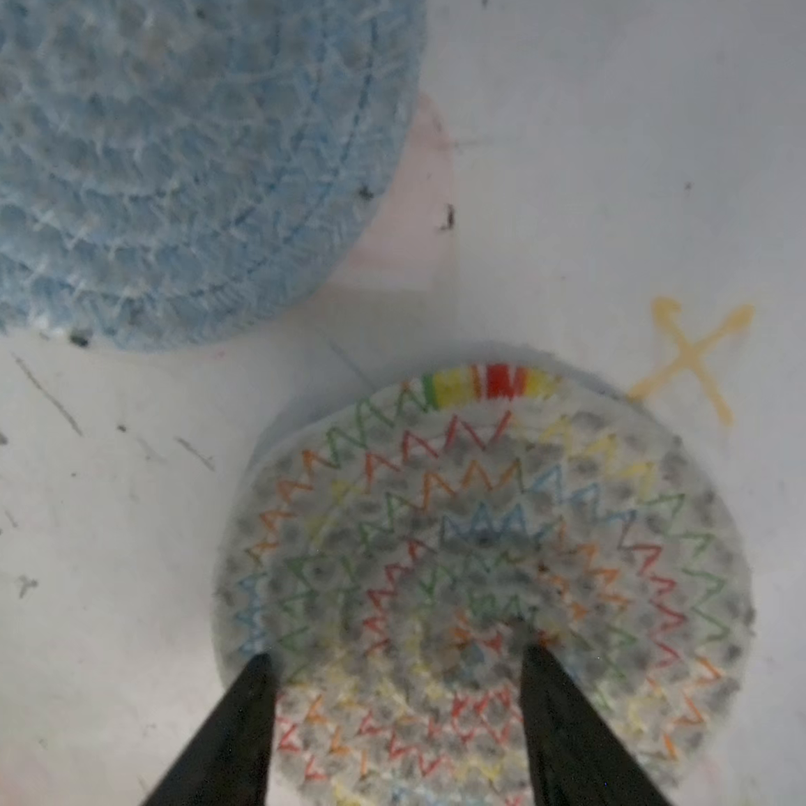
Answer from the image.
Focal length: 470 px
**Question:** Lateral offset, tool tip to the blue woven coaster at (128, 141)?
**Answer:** Approximately 4.5 cm left.

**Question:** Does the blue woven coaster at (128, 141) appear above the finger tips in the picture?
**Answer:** Yes.

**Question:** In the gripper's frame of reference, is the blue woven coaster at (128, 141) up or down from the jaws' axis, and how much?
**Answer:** It's 8.9 cm up in the gripper's frame.

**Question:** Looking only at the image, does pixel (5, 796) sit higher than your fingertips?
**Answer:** No.

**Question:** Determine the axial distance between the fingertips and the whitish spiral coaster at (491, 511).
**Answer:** Close to 0.8 cm.

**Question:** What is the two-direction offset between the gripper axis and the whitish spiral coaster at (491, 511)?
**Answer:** Move 1.9 cm right and 3.1 cm up.

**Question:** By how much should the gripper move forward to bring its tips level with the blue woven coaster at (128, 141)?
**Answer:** 2.6 cm more.

